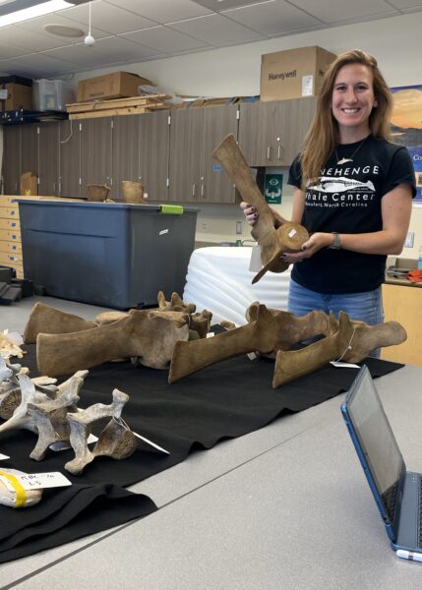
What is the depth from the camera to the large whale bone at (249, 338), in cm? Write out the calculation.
Edges: (171, 361), (329, 317)
Real size across the view ≈ 31.7 cm
Apparent size = √((329 − 171)² + (361 − 317)²) = 164 px
Focal length ≈ 570 px
Depth = focal length × real size ÷ apparent size = 570 × 31.7 ÷ 164 = 110.2 cm
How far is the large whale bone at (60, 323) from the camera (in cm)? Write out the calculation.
Edges: (24, 342), (95, 322)
Real size across the view ≈ 14.7 cm
Apparent size = √((95 − 24)² + (342 − 322)²) = 74 px
Depth = focal length × real size ÷ apparent size = 570 × 14.7 ÷ 74 = 113.2 cm
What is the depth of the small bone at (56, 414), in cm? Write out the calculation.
Edges: (87, 371), (32, 459)
Real size across the view ≈ 13.5 cm
Apparent size = √((87 − 32)² + (459 − 371)²) = 104 px
Depth = focal length × real size ÷ apparent size = 570 × 13.5 ÷ 104 = 74.0 cm
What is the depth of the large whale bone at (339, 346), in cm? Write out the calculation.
Edges: (274, 370), (405, 330)
Real size across the view ≈ 28.2 cm
Apparent size = √((405 − 274)² + (370 − 330)²) = 137 px
Depth = focal length × real size ÷ apparent size = 570 × 28.2 ÷ 137 = 117.3 cm
